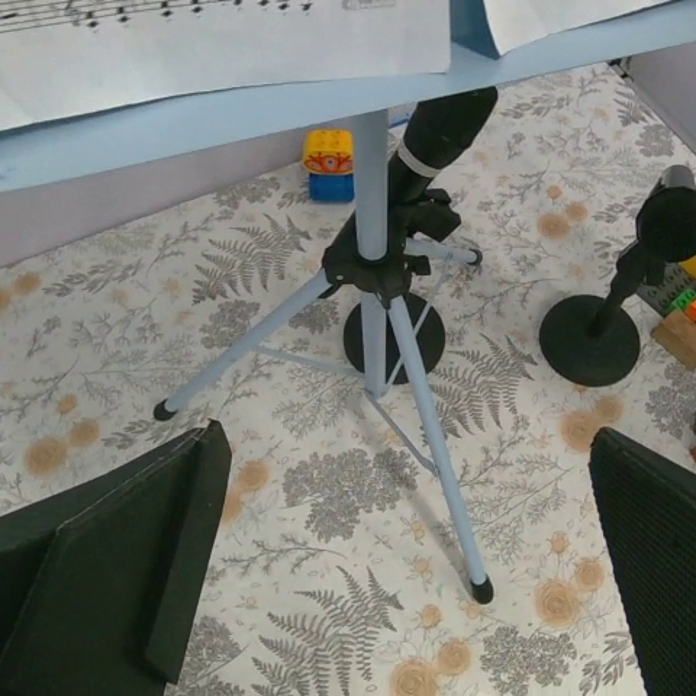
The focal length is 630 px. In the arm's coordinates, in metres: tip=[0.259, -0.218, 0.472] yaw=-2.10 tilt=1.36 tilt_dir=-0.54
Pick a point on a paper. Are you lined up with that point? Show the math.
Paper: at (12, 64)
Spot straight below the gripper: (376, 618)
Offset right in the image: about -0.118 m
Offset up in the image: about 0.106 m
Image right, in the arm's axes = (cos(yaw), sin(yaw)) = (cos(-2.10), sin(-2.10)) = (-0.505, -0.863)
Image up, in the arm's axes = (-sin(yaw), cos(yaw)) = (0.863, -0.505)
Move = offset right * image right + offset up * image up = -0.118 * (-0.505, -0.863) + 0.106 * (0.863, -0.505) = (0.151, 0.048) m
Target = tip + move = (0.259, -0.218) + (0.151, 0.048) = (0.410, -0.170) m
Distance to move = sqrt(0.151^2 + 0.048^2) = 0.158 m
Lined up (within 0.02 m)? 0.158 >= 0.02, so no
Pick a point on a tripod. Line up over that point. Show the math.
Tripod: at (374, 260)
Spot straight below the gripper: (376, 618)
Offset right in the image: about -0.011 m
Offset up in the image: about 0.193 m
Image right, in the arm's axes = (cos(yaw), sin(yaw)) = (cos(-2.10), sin(-2.10)) = (-0.505, -0.863)
Image up, in the arm's axes = (-sin(yaw), cos(yaw)) = (0.863, -0.505)
Move = offset right * image right + offset up * image up = -0.011 * (-0.505, -0.863) + 0.193 * (0.863, -0.505) = (0.172, -0.088) m
Target = tip + move = (0.259, -0.218) + (0.172, -0.088) = (0.431, -0.306) m
Distance to move = sqrt(0.172^2 + (-0.088)^2) = 0.193 m
Lined up before the move (within 0.02 m)? 0.193 >= 0.02, so no
